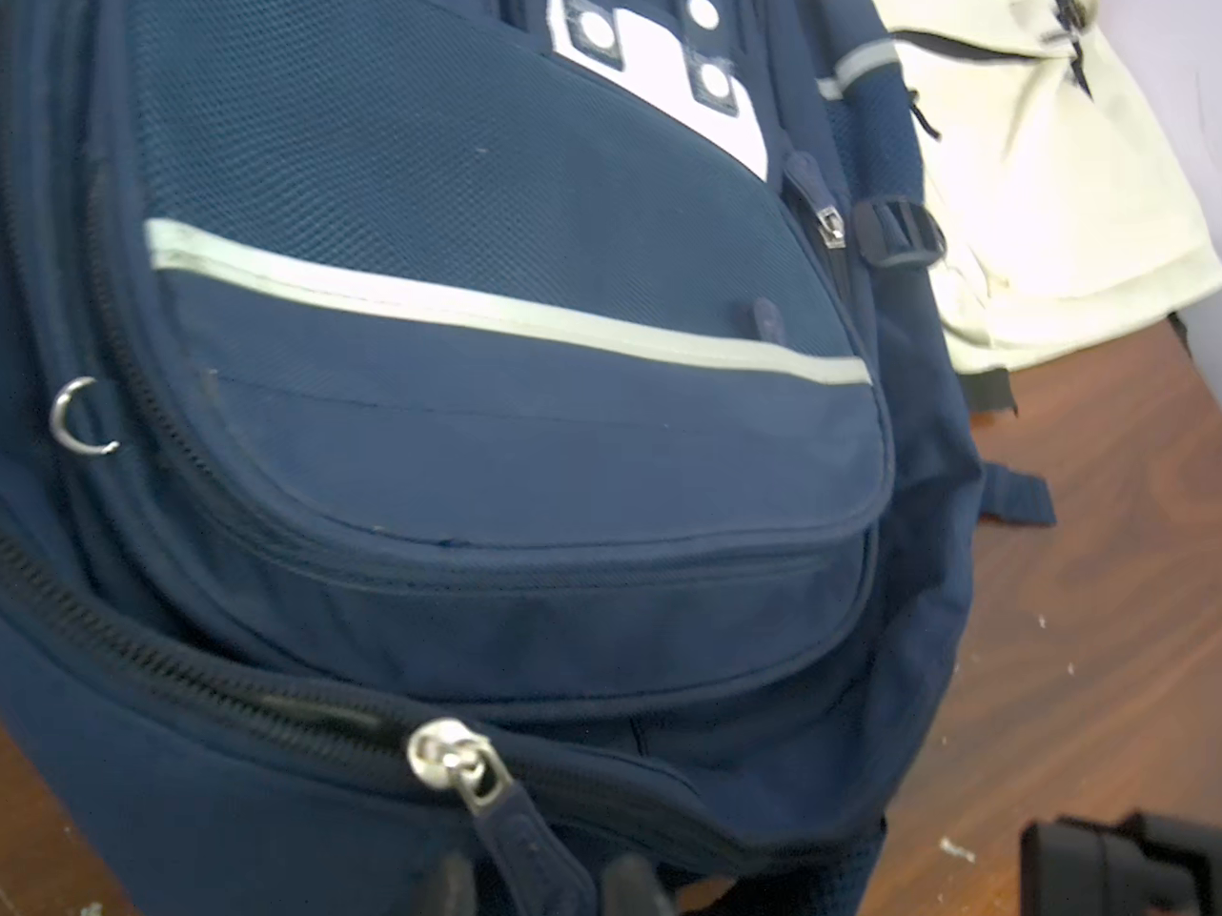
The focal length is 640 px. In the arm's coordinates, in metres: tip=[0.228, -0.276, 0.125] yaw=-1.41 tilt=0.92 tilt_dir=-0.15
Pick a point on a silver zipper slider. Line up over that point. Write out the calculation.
Silver zipper slider: at (457, 761)
Spot straight below the gripper: (492, 823)
Error right in the image ≈ -0.008 m
Error up in the image ≈ 0.009 m
Image right, in the arm's axes = (cos(yaw), sin(yaw)) = (cos(-1.41), sin(-1.41)) = (0.160, -0.987)
Image up, in the arm's axes = (-sin(yaw), cos(yaw)) = (0.987, 0.160)
Move = error right × image right + error up × image up = -0.008 × (0.160, -0.987) + 0.009 × (0.987, 0.160) = (0.008, 0.009) m
New position = tip + move = (0.228, -0.276) + (0.008, 0.009) = (0.236, -0.267) m
Distance to move = √(0.008² + 0.009²) = 0.012 m
Lined up to begin with (within 0.02 m)? 0.012 < 0.02, so yes
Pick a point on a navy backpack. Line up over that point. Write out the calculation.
Navy backpack: at (374, 364)
Spot straight below the gripper: (492, 823)
Error right in the image ≈ -0.027 m
Error up in the image ≈ 0.079 m
Image right, in the arm's axes = (cos(yaw), sin(yaw)) = (cos(-1.41), sin(-1.41)) = (0.160, -0.987)
Image up, in the arm's axes = (-sin(yaw), cos(yaw)) = (0.987, 0.160)
Move = error right × image right + error up × image up = -0.027 × (0.160, -0.987) + 0.079 × (0.987, 0.160) = (0.074, 0.039) m
New position = tip + move = (0.228, -0.276) + (0.074, 0.039) = (0.302, -0.237) m
Distance to move = √(0.074² + 0.039²) = 0.084 m
Lined up to begin with (within 0.02 m)? 0.084 ≥ 0.02, so no
